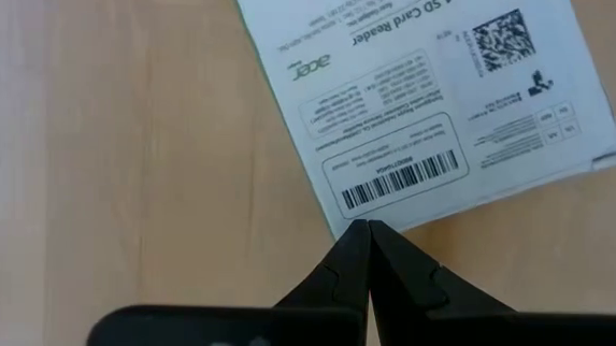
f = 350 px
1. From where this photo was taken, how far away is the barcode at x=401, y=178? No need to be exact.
10 cm
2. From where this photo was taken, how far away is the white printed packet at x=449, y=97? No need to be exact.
10 cm
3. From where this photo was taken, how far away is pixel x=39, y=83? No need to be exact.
14 cm
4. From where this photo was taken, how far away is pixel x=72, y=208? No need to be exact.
15 cm
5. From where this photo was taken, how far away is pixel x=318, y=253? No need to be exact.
12 cm
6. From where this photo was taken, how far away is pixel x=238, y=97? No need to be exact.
13 cm
